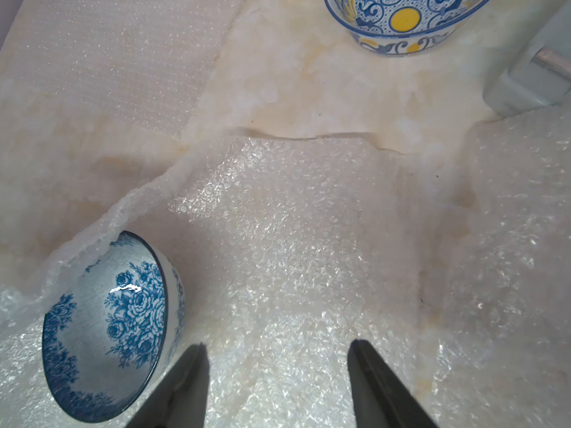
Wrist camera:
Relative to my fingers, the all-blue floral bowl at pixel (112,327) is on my left.
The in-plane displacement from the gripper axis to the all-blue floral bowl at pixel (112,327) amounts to 14.5 cm left and 10.7 cm down.
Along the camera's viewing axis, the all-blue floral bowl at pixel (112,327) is 23.7 cm out.
